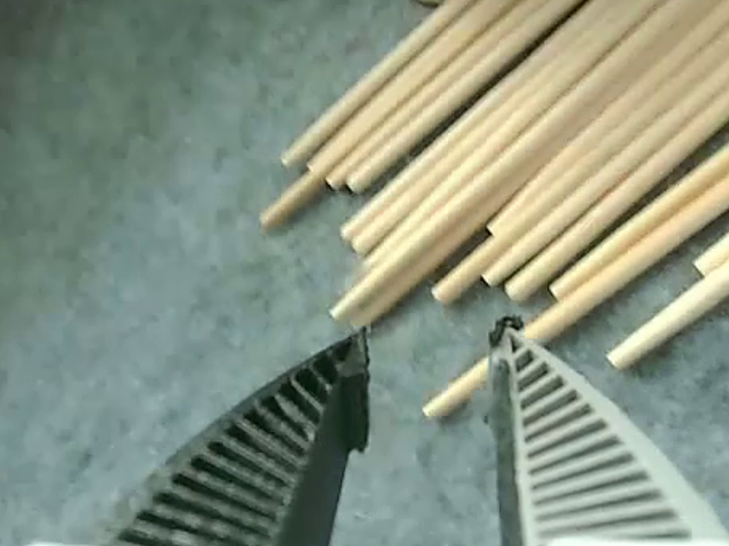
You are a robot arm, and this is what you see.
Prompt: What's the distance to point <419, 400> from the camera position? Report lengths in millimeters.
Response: 198 mm

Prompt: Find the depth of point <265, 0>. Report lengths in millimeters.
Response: 268 mm

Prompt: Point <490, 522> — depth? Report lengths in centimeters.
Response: 18.0 cm

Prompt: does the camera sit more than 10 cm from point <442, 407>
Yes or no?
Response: Yes

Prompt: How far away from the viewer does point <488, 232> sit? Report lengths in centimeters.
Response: 19.6 cm

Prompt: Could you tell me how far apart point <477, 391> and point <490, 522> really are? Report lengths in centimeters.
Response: 3.2 cm

